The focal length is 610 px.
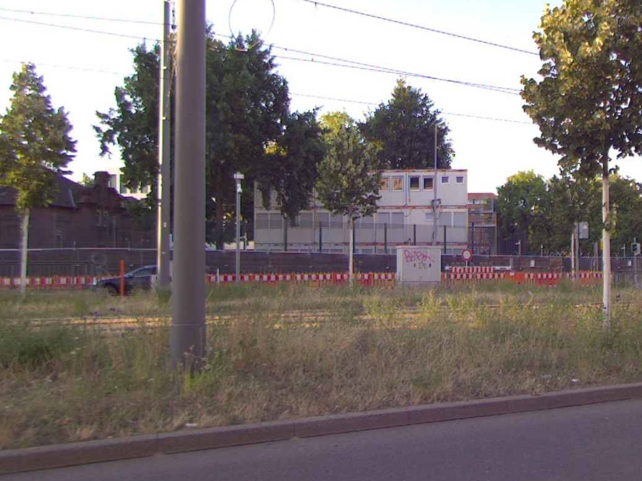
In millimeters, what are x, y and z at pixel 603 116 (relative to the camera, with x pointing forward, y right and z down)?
(8214, 4026, -1710)

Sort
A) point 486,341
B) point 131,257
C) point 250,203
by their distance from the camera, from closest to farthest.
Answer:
point 486,341
point 131,257
point 250,203

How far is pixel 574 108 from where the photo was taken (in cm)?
875

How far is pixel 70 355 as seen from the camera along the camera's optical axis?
722 centimetres

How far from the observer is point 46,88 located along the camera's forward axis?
20367 mm

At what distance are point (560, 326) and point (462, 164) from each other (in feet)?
131

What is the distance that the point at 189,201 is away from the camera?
7.06 metres

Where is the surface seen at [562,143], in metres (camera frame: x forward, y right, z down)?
(8.51, 3.52, -1.37)

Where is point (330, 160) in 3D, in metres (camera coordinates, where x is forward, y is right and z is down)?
(21.76, 0.40, -2.71)

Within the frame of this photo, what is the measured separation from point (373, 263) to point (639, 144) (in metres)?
25.9

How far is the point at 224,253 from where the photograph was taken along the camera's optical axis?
3643cm

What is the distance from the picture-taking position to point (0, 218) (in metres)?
58.2

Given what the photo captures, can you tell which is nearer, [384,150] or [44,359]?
[44,359]

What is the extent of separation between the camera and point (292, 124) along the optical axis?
40.0 m

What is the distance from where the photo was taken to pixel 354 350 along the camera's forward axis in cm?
772

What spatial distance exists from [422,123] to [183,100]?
53290 mm

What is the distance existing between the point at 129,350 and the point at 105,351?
578mm

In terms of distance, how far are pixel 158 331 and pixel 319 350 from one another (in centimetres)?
230

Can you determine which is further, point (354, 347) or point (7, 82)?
point (7, 82)

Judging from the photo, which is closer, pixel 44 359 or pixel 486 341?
pixel 44 359

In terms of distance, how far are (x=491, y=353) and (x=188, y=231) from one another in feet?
12.2

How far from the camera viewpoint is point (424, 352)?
777 cm

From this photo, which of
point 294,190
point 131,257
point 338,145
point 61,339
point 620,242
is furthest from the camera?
point 620,242
